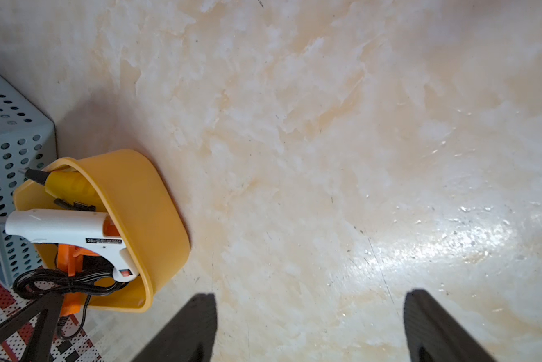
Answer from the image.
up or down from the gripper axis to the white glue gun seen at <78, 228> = down
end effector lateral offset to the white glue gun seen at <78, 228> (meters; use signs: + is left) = +0.230
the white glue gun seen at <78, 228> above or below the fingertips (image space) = above
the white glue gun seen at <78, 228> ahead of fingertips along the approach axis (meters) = 0.154
